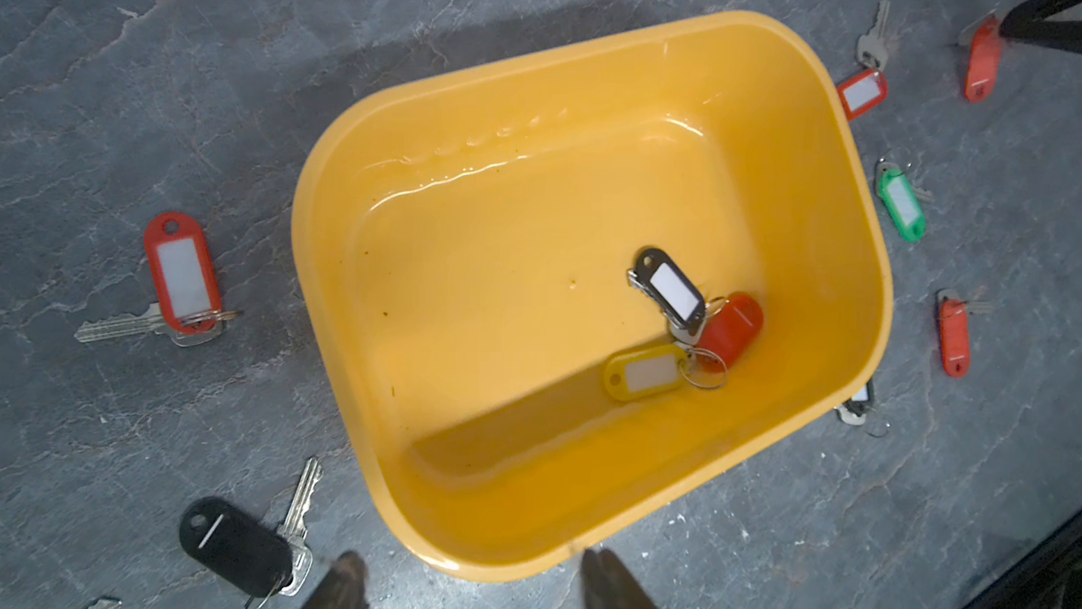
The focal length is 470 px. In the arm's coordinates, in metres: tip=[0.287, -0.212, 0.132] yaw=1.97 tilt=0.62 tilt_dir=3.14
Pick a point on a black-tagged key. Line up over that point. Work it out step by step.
Black-tagged key: at (236, 546)
Spot straight below the gripper: (402, 452)
Error right in the picture ≈ -0.067 m
Error up in the picture ≈ -0.033 m
Picture right, in the arm's axes = (cos(yaw), sin(yaw)) = (cos(1.97), sin(1.97)) = (-0.389, 0.921)
Picture up, in the arm's axes = (-sin(yaw), cos(yaw)) = (-0.921, -0.389)
Move = error right × picture right + error up × picture up = -0.067 × (-0.389, 0.921) + (-0.033) × (-0.921, -0.389) = (0.056, -0.049) m
Goal = tip + move = (0.287, -0.212) + (0.056, -0.049) = (0.343, -0.261) m
Length of the move = √(0.056² + (-0.049)²) = 0.074 m
Lined up before the move (within 0.02 m)? 0.074 ≥ 0.02, so no
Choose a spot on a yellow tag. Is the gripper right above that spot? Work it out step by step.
Yellow tag: at (642, 371)
Spot straight below the gripper: (402, 452)
Error right in the picture ≈ 0.123 m
Error up in the picture ≈ 0.032 m
Picture right, in the arm's axes = (cos(yaw), sin(yaw)) = (cos(1.97), sin(1.97)) = (-0.389, 0.921)
Picture up, in the arm's axes = (-sin(yaw), cos(yaw)) = (-0.921, -0.389)
Move = error right × picture right + error up × picture up = 0.123 × (-0.389, 0.921) + 0.032 × (-0.921, -0.389) = (-0.077, 0.101) m
Goal = tip + move = (0.287, -0.212) + (-0.077, 0.101) = (0.210, -0.111) m
Length of the move = √((-0.077)² + 0.101²) = 0.127 m
Lined up (within 0.02 m)? 0.127 ≥ 0.02, so no
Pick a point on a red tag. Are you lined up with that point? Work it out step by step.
Red tag: at (729, 327)
Spot straight below the gripper: (402, 452)
Error right in the picture ≈ 0.178 m
Error up in the picture ≈ 0.054 m
Picture right, in the arm's axes = (cos(yaw), sin(yaw)) = (cos(1.97), sin(1.97)) = (-0.389, 0.921)
Picture up, in the arm's axes = (-sin(yaw), cos(yaw)) = (-0.921, -0.389)
Move = error right × picture right + error up × picture up = 0.178 × (-0.389, 0.921) + 0.054 × (-0.921, -0.389) = (-0.119, 0.143) m
Goal = tip + move = (0.287, -0.212) + (-0.119, 0.143) = (0.168, -0.069) m
Length of the move = √((-0.119)² + 0.143²) = 0.186 m
Lined up (within 0.02 m)? 0.186 ≥ 0.02, so no
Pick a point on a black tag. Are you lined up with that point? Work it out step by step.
Black tag: at (668, 292)
Spot straight below the gripper: (402, 452)
Error right in the picture ≈ 0.140 m
Error up in the picture ≈ 0.071 m
Picture right, in the arm's axes = (cos(yaw), sin(yaw)) = (cos(1.97), sin(1.97)) = (-0.389, 0.921)
Picture up, in the arm's axes = (-sin(yaw), cos(yaw)) = (-0.921, -0.389)
Move = error right × picture right + error up × picture up = 0.140 × (-0.389, 0.921) + 0.071 × (-0.921, -0.389) = (-0.120, 0.101) m
Goal = tip + move = (0.287, -0.212) + (-0.120, 0.101) = (0.167, -0.111) m
Length of the move = √((-0.120)² + 0.101²) = 0.157 m
Lined up (within 0.02 m)? 0.157 ≥ 0.02, so no
